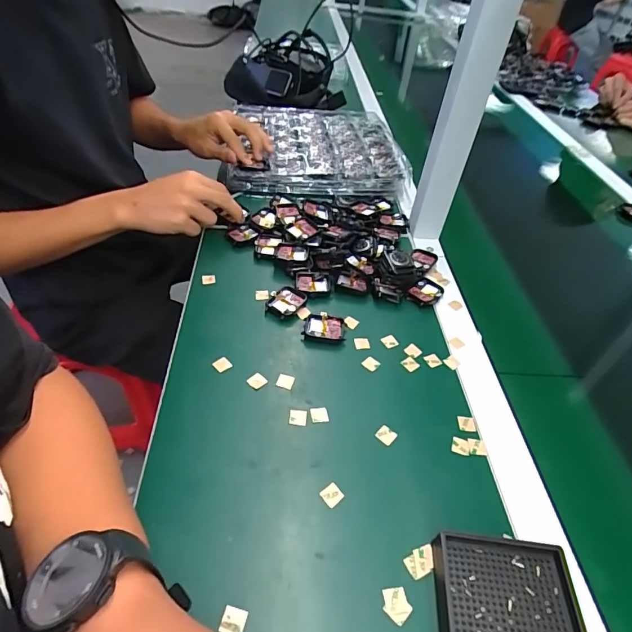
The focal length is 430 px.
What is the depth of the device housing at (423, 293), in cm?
53.9
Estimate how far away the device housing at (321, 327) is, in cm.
48.0
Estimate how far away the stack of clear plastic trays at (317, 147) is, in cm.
76.0
